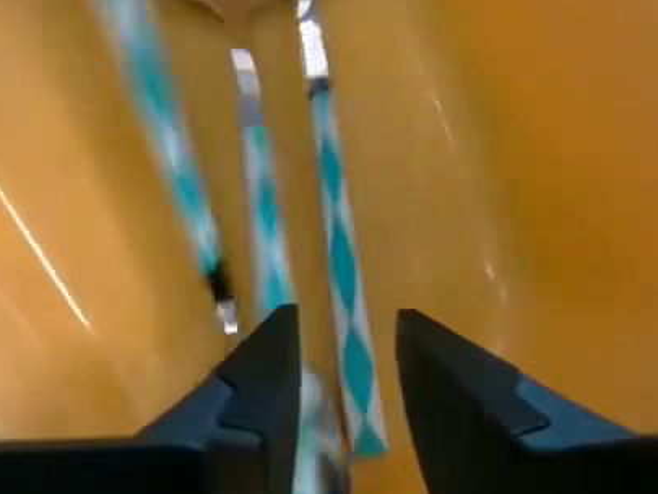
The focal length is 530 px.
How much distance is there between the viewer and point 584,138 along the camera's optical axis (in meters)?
0.119

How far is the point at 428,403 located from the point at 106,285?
0.073 m

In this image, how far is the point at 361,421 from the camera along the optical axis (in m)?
0.144

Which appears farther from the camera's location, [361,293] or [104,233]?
[361,293]

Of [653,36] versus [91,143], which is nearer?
[653,36]

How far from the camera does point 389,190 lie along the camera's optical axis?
14.3 centimetres

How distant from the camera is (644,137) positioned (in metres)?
0.107

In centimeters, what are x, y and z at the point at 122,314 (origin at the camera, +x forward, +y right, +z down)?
(11.6, -4.6, 1.5)

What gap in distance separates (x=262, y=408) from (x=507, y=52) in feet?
0.335

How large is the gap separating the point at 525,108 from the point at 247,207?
0.235 ft

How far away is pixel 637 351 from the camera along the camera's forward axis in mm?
122

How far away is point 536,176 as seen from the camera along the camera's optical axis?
0.444 feet

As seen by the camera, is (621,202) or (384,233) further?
(384,233)

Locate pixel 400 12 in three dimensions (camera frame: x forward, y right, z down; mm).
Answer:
(134, 18, -60)

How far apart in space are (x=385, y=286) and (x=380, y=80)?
0.055 m

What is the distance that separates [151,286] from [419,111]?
0.082 m

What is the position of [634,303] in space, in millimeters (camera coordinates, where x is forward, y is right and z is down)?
(126, 72, 13)

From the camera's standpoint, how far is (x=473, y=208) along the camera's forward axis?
0.492ft

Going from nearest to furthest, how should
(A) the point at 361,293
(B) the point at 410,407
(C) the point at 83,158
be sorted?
(B) the point at 410,407 < (C) the point at 83,158 < (A) the point at 361,293

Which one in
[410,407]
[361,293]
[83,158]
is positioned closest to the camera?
[410,407]

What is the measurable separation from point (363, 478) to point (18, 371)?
0.089m

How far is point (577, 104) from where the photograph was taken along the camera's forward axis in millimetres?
116

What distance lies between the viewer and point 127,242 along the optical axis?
0.115m
